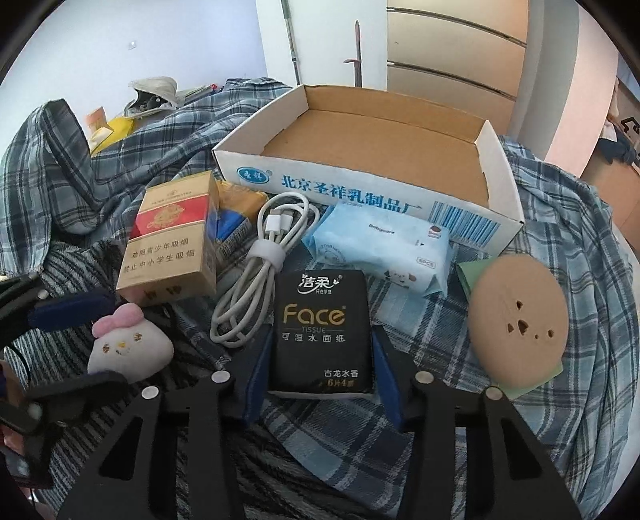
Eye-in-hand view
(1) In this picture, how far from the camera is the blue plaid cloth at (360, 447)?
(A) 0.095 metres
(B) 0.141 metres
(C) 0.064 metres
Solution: A
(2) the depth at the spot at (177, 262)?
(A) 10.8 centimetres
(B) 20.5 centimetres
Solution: A
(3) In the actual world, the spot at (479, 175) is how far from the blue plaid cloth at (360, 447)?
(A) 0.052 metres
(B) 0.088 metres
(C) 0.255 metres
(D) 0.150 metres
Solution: C
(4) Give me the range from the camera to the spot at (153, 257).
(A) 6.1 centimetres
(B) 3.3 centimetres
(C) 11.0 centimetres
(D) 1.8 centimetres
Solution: C
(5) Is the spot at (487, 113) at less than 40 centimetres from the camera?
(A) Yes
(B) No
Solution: B
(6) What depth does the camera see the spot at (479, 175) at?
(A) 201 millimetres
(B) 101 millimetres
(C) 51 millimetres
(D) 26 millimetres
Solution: A
